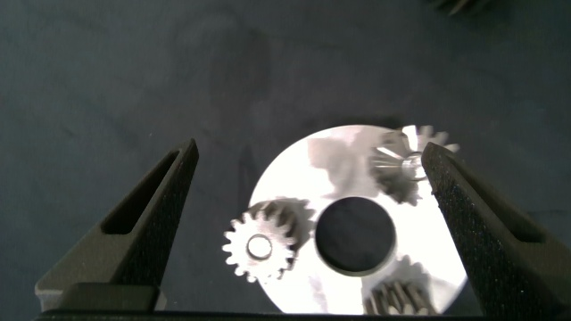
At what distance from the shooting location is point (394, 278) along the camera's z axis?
17.6cm

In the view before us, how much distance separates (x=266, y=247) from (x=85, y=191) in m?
0.149

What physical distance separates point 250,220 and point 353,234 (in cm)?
6.9

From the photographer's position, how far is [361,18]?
0.178 m

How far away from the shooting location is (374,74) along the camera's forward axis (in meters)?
0.178

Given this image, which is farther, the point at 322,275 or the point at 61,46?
the point at 61,46

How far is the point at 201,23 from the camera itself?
192mm

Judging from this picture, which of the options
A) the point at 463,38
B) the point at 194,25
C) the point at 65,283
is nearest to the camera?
the point at 65,283

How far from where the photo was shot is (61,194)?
21.6 cm

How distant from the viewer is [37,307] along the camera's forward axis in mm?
226

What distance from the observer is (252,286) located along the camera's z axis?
0.652ft

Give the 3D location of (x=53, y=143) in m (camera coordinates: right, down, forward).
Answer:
(-0.173, -0.013, 0.214)

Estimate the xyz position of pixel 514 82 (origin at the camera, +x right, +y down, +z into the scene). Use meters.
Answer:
(0.134, -0.046, 0.168)

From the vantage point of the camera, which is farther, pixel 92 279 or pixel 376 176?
pixel 376 176

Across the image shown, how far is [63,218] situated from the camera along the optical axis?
0.711 feet

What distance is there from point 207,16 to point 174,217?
14.7cm

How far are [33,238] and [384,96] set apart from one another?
0.278 m

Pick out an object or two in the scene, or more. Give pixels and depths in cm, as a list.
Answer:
- white disc (294,178): 18.4 cm
- smaller gear (406,165): 17.1 cm
